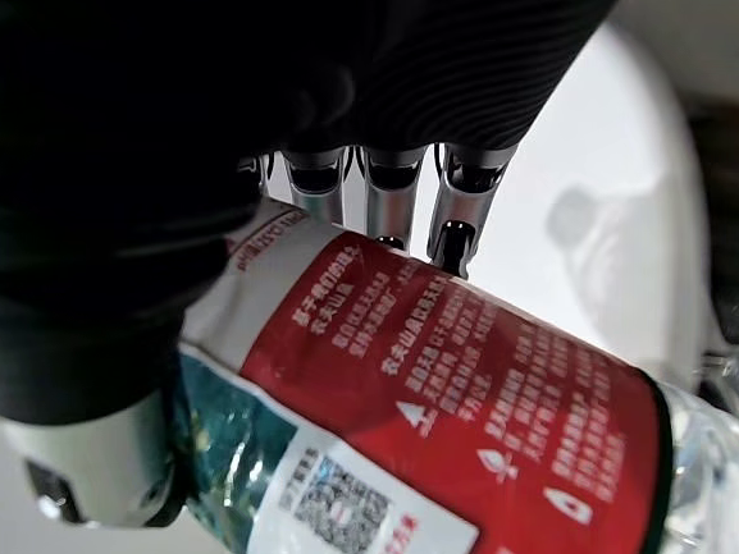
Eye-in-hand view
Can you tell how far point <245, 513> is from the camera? 6.5 centimetres
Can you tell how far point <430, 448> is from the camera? 6.3 centimetres
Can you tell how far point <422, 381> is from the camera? 7.0 centimetres
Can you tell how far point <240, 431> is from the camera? 6.7 centimetres
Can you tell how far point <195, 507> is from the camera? 7.3 centimetres
